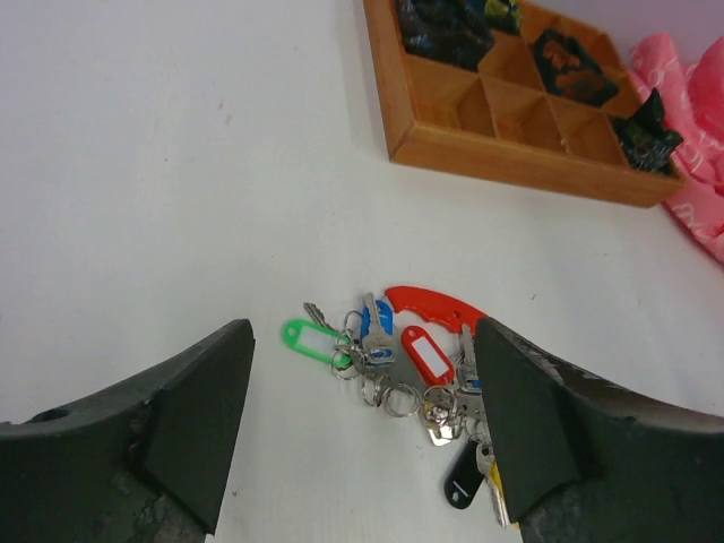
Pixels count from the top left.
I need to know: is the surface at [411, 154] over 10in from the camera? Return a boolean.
true
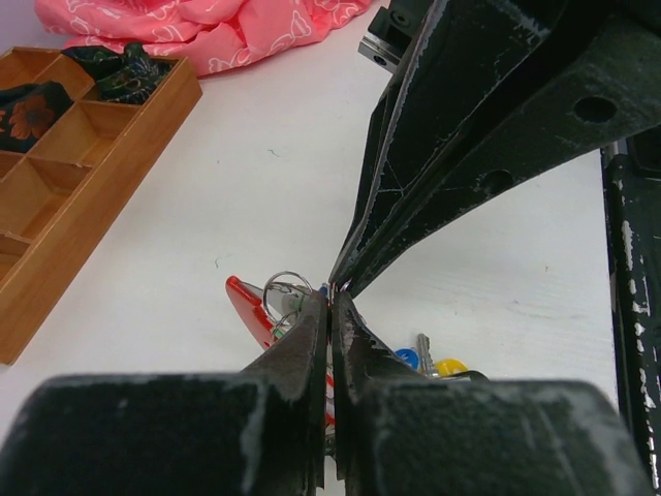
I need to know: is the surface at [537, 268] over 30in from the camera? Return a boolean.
false
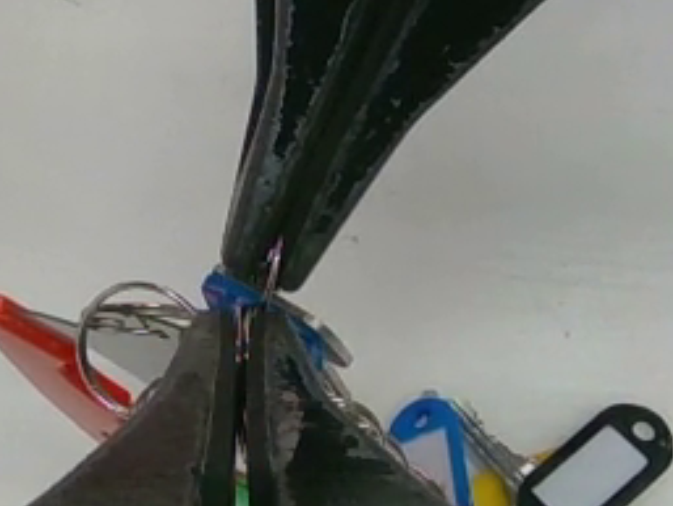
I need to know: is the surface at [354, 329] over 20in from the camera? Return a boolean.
false
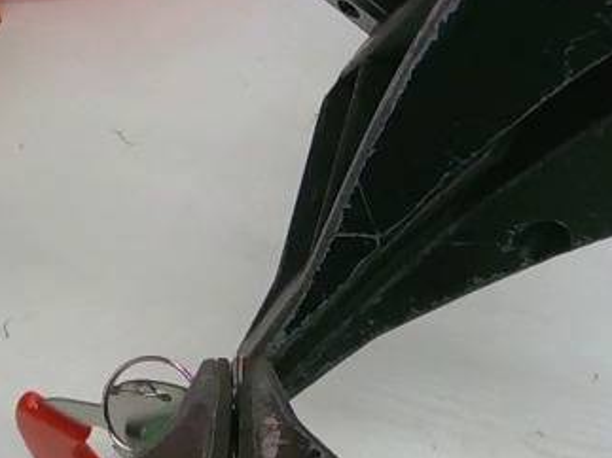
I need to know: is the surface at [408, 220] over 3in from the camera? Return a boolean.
true
